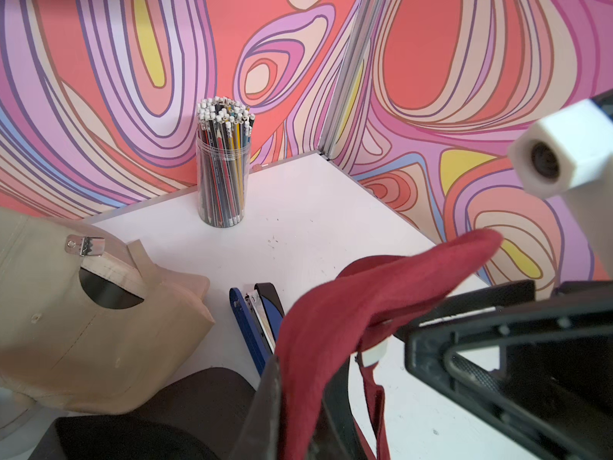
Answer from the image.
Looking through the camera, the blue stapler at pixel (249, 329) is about 33.3 cm away.
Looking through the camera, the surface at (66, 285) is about 24.4 cm away.
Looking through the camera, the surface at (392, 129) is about 64.6 cm away.
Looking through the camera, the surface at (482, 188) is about 56.0 cm away.
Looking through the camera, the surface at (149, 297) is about 27.4 cm away.
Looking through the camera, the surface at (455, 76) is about 52.5 cm away.
